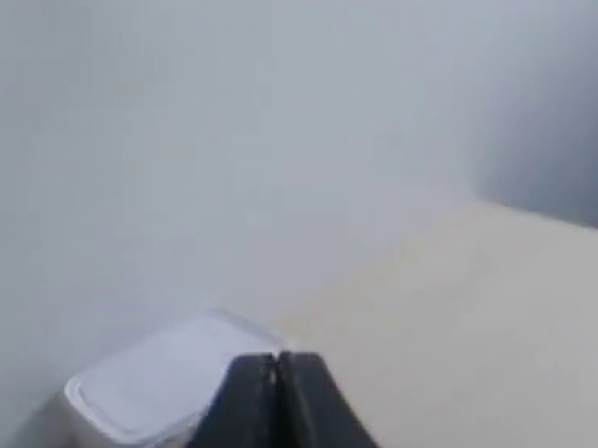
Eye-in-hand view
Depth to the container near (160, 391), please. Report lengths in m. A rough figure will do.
0.67 meters
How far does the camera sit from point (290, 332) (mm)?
851 millimeters
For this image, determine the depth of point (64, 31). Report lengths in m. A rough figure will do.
0.60 meters
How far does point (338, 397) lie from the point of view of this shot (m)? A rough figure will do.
0.10 meters
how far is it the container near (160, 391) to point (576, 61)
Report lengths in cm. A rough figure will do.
86 centimeters
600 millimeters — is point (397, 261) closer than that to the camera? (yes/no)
no
